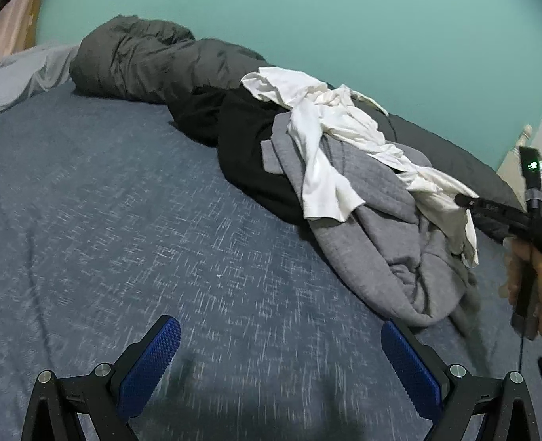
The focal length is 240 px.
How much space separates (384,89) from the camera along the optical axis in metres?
0.77

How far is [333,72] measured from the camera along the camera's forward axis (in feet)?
2.50

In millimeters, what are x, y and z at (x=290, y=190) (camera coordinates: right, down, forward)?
(24, -38, 306)

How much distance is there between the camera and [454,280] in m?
0.26

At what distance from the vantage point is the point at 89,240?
18.8cm

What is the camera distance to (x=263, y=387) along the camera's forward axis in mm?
147

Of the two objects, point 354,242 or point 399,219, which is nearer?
point 354,242

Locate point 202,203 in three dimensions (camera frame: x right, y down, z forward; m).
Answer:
(-0.082, -0.021, 0.282)

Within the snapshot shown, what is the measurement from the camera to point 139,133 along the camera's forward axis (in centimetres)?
37.6

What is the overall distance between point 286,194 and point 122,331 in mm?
233

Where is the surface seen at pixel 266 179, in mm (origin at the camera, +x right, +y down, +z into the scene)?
(-6, -54, 316)

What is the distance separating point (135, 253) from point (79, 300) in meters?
0.07

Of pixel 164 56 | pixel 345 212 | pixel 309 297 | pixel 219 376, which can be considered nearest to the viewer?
pixel 219 376

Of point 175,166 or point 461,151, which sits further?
point 461,151

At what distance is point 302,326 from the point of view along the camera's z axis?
0.20 metres

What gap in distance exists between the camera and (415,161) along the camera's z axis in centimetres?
50.2

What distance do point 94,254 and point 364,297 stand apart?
276 millimetres

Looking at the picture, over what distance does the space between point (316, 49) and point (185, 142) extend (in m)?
0.66

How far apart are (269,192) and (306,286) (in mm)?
129

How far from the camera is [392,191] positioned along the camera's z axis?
1.033 ft

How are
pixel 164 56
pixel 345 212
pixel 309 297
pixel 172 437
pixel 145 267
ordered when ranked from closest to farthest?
pixel 172 437
pixel 145 267
pixel 309 297
pixel 345 212
pixel 164 56

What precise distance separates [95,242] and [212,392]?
0.563ft

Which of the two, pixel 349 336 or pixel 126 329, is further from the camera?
pixel 349 336
